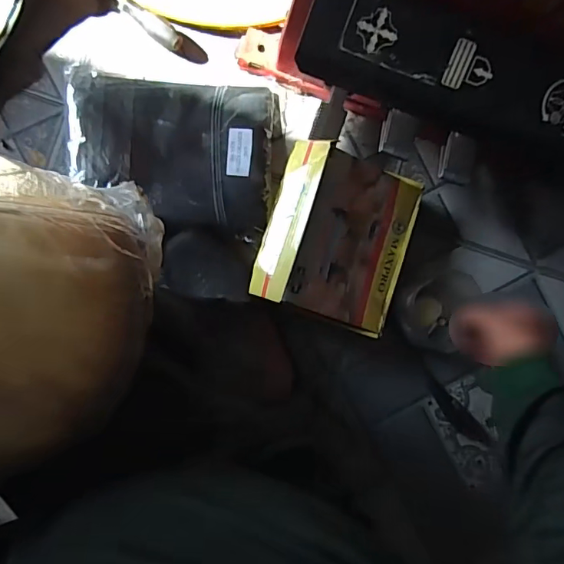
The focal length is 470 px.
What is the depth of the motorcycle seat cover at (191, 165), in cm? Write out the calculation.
Edges: (72, 163), (286, 163)
Physical size ≈ 30.5 cm
Size in pixels = 286 - 72 = 214 px
Depth = focal length · physical size / size in pixels = 470 · 30.5 / 214 = 67.0 cm
